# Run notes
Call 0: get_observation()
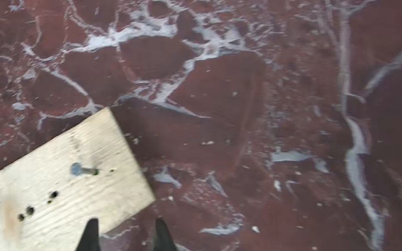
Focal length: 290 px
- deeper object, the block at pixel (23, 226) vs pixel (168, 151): pixel (168, 151)
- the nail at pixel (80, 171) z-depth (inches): 8.8
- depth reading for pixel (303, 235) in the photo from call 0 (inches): 11.7
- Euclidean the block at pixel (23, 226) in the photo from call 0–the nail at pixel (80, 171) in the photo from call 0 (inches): 2.3
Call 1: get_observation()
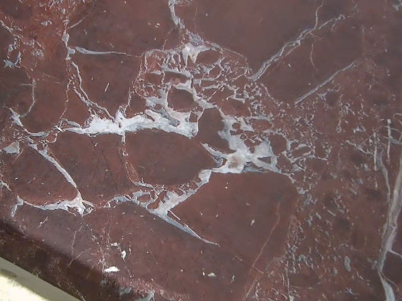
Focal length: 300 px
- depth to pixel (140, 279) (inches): 8.9
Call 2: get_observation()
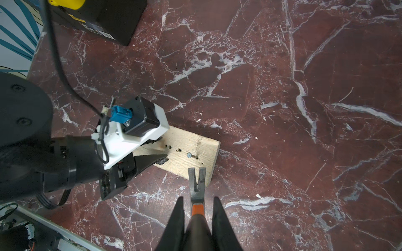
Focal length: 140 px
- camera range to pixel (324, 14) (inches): 11.2
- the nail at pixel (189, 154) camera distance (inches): 10.4
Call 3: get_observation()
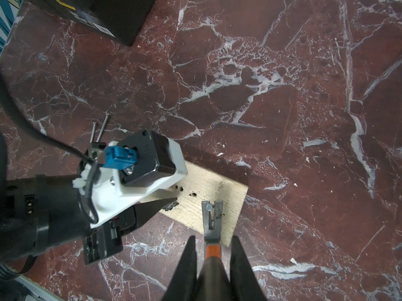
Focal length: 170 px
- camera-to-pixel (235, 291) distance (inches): 2.3
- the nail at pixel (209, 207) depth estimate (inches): 8.2
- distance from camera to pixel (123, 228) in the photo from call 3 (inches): 6.5
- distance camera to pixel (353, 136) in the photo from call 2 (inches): 9.6
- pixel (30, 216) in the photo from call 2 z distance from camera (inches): 14.8
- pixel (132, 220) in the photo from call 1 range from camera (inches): 9.3
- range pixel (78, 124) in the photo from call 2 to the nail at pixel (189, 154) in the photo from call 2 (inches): 13.5
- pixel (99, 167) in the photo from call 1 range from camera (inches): 9.5
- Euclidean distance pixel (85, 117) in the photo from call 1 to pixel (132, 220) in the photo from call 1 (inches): 3.6
